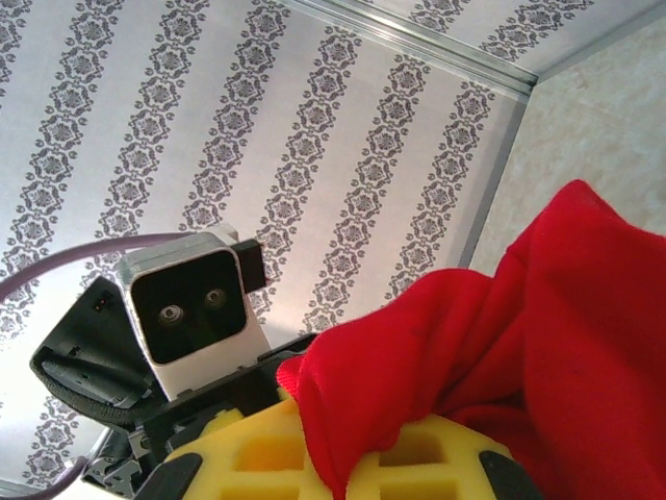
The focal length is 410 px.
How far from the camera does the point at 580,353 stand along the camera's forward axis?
7.3 cm

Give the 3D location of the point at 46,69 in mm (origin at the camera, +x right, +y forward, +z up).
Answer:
(-484, 683, 312)

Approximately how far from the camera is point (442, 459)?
6.4 centimetres

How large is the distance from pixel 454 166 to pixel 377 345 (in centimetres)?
75.2

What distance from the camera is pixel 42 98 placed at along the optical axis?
2.255 feet

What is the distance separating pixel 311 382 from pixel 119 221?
760 millimetres

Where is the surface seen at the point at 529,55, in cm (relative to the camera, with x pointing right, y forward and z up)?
(32.7, 67.6, 33.1)

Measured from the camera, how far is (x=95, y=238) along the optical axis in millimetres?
721

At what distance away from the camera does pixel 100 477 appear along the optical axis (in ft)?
0.909

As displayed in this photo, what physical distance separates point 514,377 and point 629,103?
1.676 ft

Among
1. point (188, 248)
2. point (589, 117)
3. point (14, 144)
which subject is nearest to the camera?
point (188, 248)

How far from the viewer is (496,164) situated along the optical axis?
77.0cm

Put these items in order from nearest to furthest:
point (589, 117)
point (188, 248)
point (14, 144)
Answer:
point (188, 248) < point (589, 117) < point (14, 144)

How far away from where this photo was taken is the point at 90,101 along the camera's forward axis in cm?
69.6

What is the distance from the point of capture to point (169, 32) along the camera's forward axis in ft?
2.288

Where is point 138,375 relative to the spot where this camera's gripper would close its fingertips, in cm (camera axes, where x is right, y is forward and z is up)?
(-10.6, 12.7, -3.0)

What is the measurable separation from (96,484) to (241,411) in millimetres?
198

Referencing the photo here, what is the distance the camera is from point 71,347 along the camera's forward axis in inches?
8.08

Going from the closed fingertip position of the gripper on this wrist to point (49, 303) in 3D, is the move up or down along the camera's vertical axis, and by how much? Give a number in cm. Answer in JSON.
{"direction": "down", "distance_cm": 5.2}

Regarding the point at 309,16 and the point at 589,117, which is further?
the point at 309,16

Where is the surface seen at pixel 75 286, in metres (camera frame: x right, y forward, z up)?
(-0.456, 0.718, -0.058)

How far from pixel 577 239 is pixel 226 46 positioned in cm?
76.5

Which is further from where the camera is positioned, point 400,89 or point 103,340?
point 400,89

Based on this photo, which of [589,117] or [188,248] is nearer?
[188,248]

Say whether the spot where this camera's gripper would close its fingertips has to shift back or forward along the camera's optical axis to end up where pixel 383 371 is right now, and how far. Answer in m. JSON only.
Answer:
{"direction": "back", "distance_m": 0.025}

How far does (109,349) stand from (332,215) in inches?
22.44

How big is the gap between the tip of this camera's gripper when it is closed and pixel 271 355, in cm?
10.5
